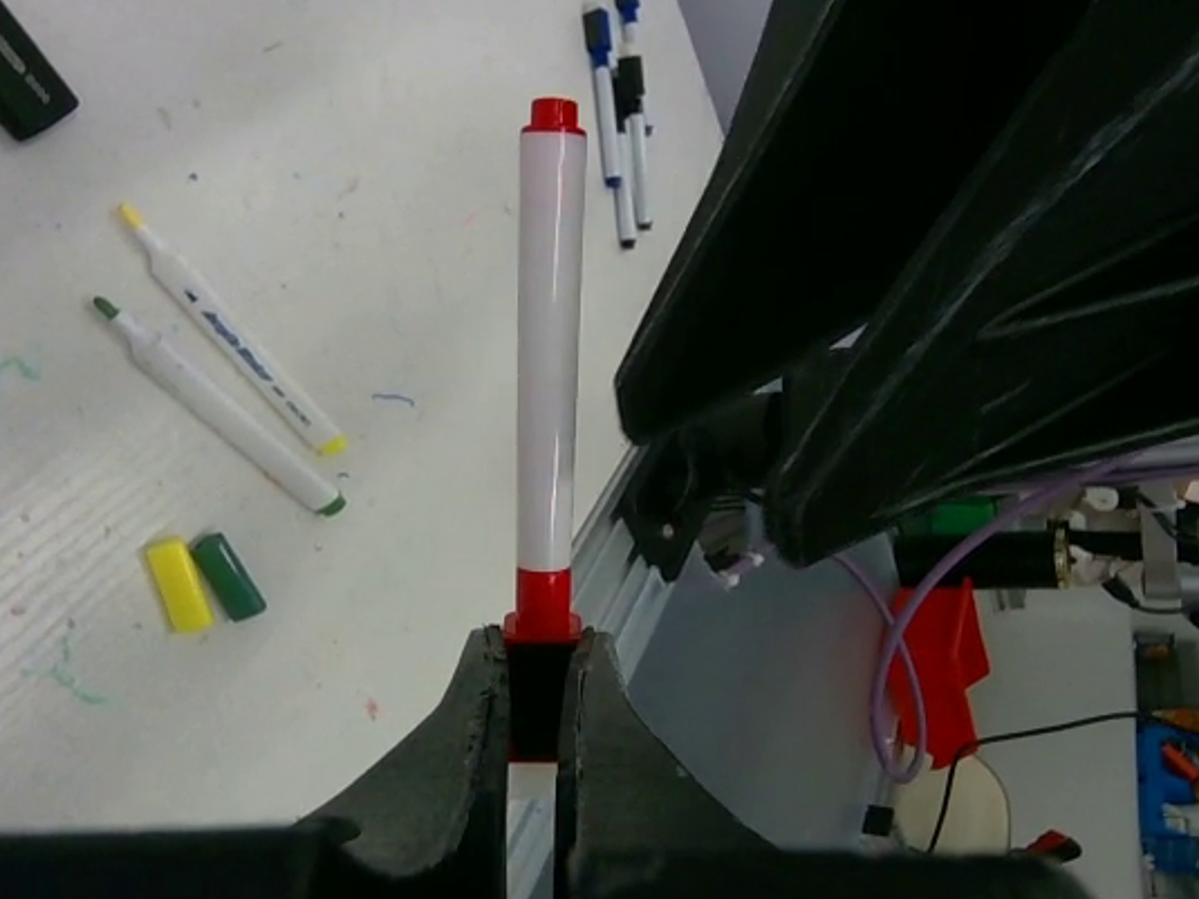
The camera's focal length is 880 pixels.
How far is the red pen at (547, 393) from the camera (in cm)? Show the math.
True size ≈ 8.0 cm
Opposite edges: (542, 640), (554, 97)
Size in pixels = √((554 − 542)² + (640 − 97)²) = 543 px
Depth = focal length × true size ÷ size in pixels = 880 × 8.0 ÷ 543 = 13.0 cm
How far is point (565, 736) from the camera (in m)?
0.098
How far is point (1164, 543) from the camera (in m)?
0.840
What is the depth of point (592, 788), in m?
0.082
